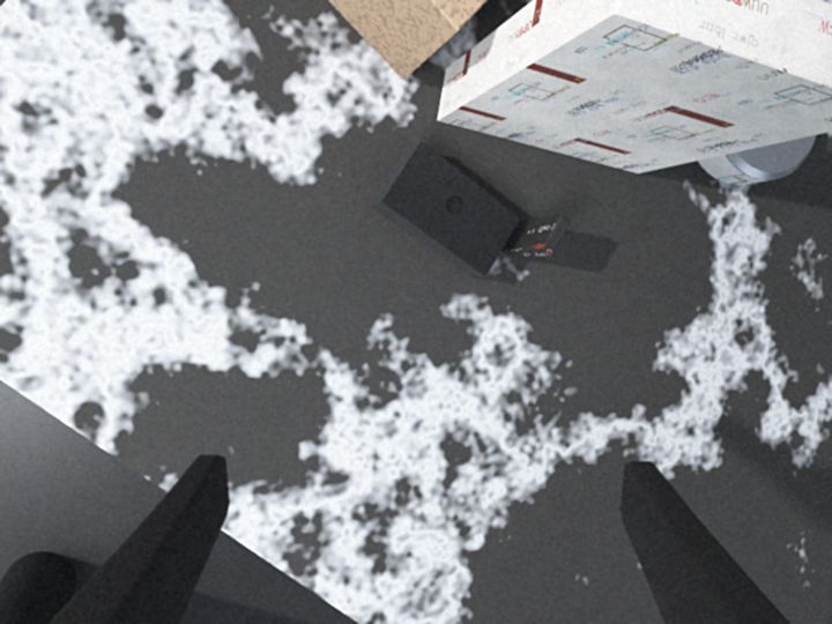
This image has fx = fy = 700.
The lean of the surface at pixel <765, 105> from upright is 0 degrees.
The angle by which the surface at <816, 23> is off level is 0 degrees.
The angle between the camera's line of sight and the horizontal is 72 degrees.
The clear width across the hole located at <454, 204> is 10 mm.
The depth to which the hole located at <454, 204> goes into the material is 3 mm.
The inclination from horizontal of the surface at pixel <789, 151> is 0 degrees.
